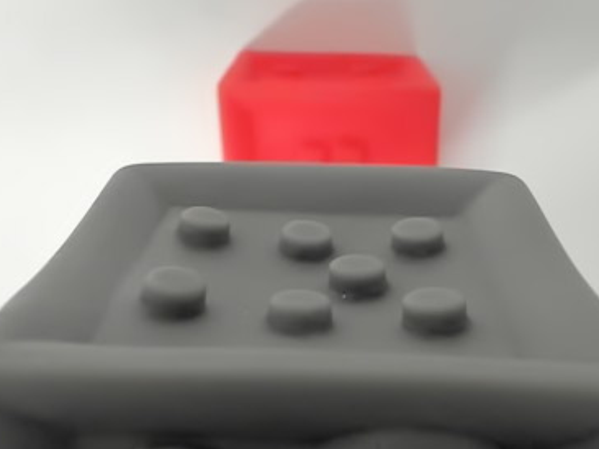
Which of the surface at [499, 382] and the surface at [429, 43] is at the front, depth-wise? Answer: the surface at [499, 382]
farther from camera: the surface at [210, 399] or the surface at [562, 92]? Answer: the surface at [562, 92]
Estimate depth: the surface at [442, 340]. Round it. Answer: about 8 cm
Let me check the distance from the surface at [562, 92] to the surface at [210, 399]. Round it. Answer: about 21 cm
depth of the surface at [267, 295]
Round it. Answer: about 8 cm
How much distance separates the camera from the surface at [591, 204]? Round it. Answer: about 26 cm
